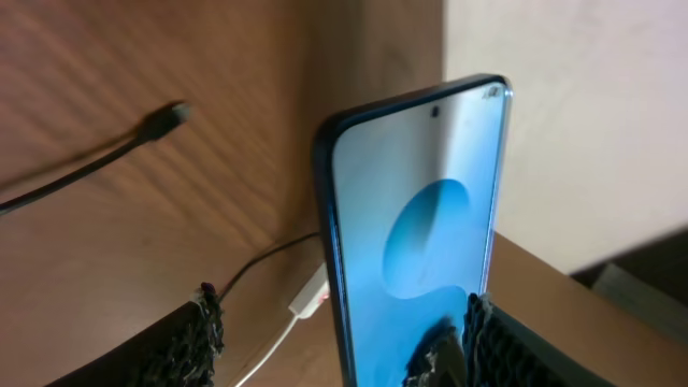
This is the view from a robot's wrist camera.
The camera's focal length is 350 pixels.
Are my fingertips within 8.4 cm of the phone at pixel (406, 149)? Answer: yes
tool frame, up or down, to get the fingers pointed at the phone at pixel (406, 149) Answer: up
